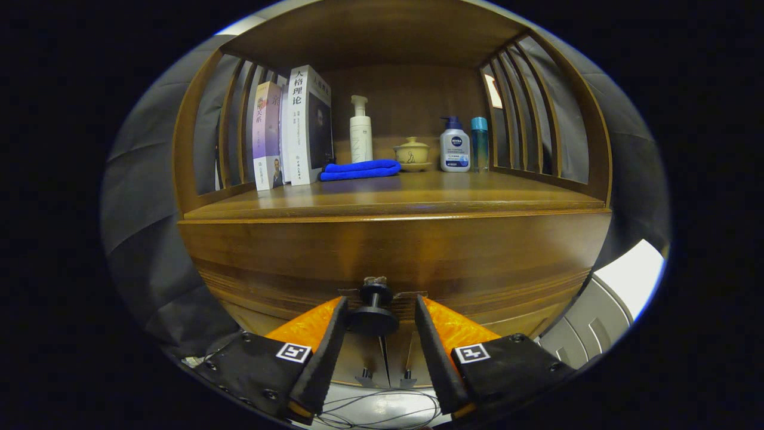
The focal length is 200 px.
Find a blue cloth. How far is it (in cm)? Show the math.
Position in the image: (360, 169)
Endpoints: (321, 173), (401, 166)
Span in pixels = √((401 − 321)² + (173 − 166)²) = 80 px
Physical span ≈ 13.2 cm
Distance = focal length × physical span ÷ span in pixels = 200 × 13.2 ÷ 80 = 33.0 cm
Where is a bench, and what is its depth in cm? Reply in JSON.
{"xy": [394, 200], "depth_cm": 14.2}
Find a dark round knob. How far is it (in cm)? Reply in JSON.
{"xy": [373, 310], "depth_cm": 11.9}
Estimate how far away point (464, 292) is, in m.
0.15
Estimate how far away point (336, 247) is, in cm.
14.1
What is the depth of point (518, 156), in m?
0.31
